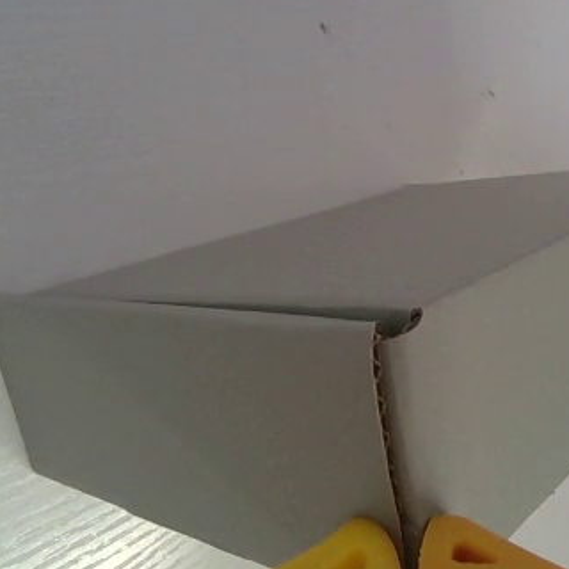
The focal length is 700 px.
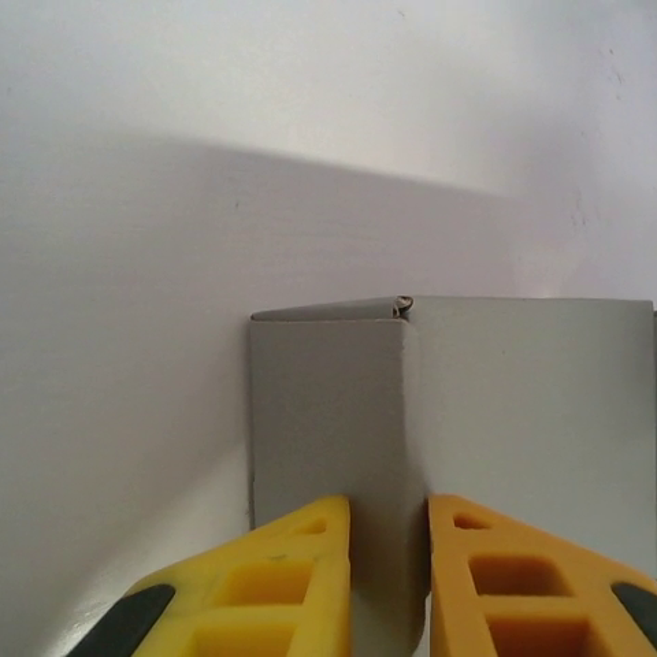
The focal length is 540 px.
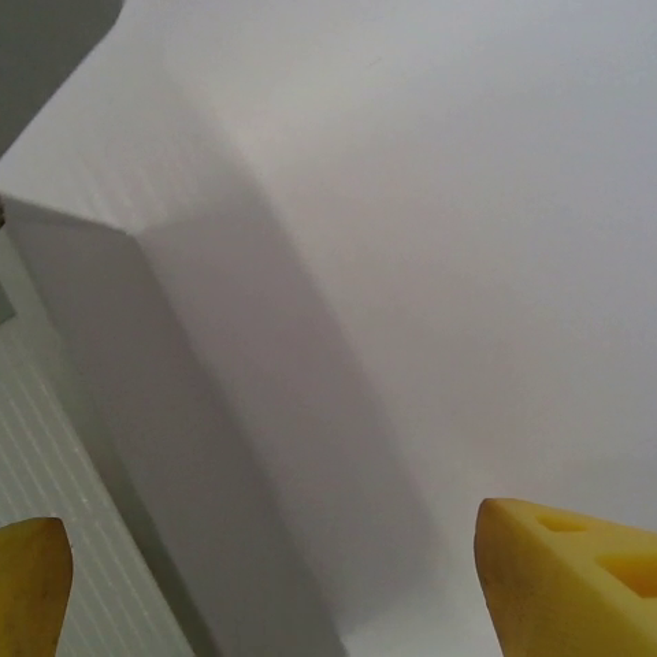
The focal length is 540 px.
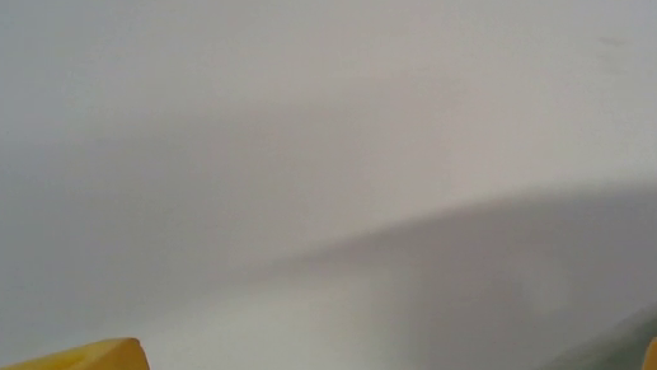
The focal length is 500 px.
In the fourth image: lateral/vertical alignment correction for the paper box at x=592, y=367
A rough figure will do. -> 11 centimeters to the right and 13 centimeters down.
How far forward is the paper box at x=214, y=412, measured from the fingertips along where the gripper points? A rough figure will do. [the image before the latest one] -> 3 centimeters in the pointing direction.
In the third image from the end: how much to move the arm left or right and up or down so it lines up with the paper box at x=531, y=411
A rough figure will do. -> The offset is 3 centimeters to the right and 0 centimeters up.
